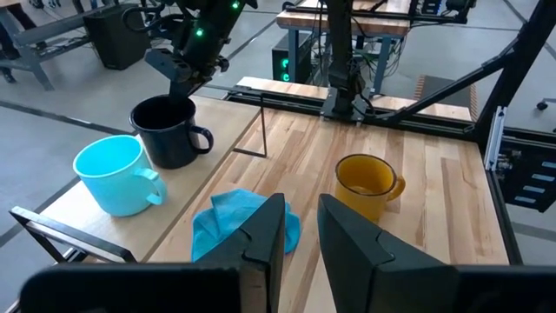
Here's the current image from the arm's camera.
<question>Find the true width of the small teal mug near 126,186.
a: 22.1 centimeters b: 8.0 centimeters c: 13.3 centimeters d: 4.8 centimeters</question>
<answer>b</answer>
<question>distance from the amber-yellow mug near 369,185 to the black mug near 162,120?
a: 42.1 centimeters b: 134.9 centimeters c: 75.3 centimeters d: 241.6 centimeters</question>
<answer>a</answer>
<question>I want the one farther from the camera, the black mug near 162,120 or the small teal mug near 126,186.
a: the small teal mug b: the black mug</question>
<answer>b</answer>
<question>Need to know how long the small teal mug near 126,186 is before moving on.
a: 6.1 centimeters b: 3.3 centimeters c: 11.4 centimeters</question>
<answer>c</answer>
